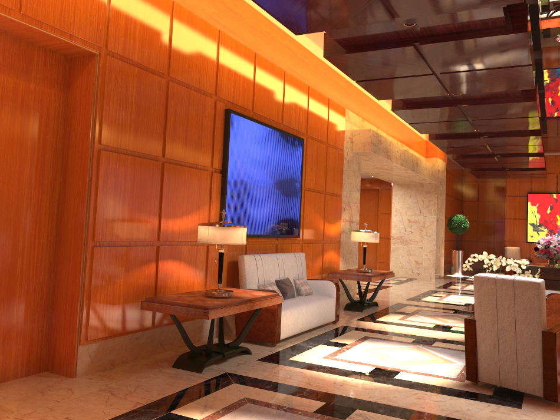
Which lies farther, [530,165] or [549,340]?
[530,165]

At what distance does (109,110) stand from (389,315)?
541cm

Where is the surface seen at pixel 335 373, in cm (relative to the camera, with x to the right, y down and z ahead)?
(50, 145, 469)

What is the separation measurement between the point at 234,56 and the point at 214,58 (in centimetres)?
43

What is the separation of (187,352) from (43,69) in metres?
2.73

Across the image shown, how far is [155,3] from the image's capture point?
190 inches

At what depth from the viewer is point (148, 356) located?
16.3 ft

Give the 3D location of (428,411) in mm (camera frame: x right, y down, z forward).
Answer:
(1063, 1445, 3792)

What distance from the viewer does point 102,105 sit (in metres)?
4.32

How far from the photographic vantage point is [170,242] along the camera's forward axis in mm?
5152

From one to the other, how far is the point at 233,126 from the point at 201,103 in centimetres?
57

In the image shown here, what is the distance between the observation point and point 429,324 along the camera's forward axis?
291 inches

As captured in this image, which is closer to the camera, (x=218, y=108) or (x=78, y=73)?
(x=78, y=73)

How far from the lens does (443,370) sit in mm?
4936

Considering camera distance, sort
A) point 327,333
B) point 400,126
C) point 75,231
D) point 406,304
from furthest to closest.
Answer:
point 400,126
point 406,304
point 327,333
point 75,231

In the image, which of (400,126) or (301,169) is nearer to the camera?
(301,169)

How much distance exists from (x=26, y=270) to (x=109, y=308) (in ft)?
2.38

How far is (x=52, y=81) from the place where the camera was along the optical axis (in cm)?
429

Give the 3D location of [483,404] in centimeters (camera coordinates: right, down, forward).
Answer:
(154, 147, 399)

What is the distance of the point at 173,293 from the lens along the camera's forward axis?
5.18 m

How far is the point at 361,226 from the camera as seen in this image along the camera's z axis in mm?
17760

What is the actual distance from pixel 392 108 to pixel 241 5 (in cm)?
344

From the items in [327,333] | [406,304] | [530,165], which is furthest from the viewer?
[530,165]
